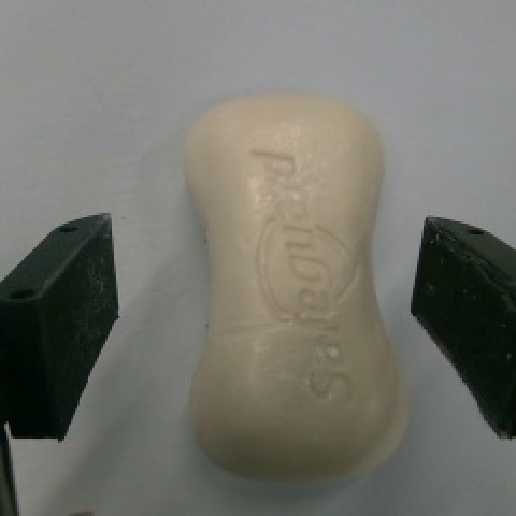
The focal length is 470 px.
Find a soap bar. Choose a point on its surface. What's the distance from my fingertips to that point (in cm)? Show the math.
Where the fingertips would meet: pixel (257, 238), depth ≈ 10.8 cm
Soap bar: pixel (297, 398), depth ≈ 10.2 cm
Ahead = object depth − fingertip depth = 10.2 − 10.8 = -0.6 cm
Right of the fingertips ≈ 0.9 cm
Down from the fingertips ≈ 3.5 cm
Total distance = √(ahead² + right² + down²) = √((-0.6)² + 0.9² + 3.5²) = 3.7 cm
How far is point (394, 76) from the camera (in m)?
0.15
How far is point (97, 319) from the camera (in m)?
0.09
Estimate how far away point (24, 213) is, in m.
0.14
